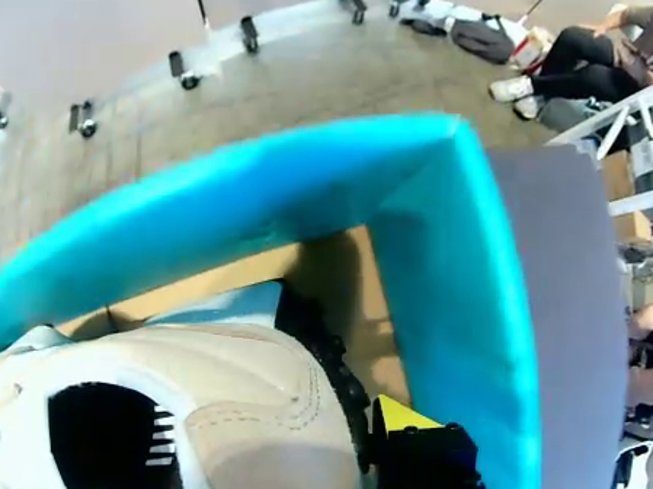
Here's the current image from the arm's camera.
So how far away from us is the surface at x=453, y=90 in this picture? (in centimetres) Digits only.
115.8
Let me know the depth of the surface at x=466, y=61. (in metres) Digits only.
1.204
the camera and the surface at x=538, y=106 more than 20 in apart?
Yes.
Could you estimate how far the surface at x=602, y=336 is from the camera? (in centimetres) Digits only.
23.2
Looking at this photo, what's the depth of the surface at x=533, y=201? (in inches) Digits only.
9.6
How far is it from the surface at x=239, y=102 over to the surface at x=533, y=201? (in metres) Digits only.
1.091
